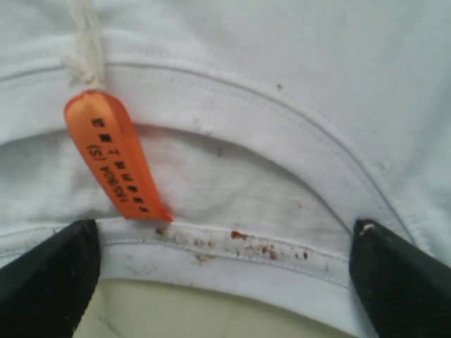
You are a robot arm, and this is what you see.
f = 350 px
How far off is the orange tag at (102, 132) from the hand's fingertips in centimetres? A rough figure will do.

about 6 cm

How far off is the white T-shirt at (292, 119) from the hand's fingertips in centimetres? A rough figure will do.

about 5 cm

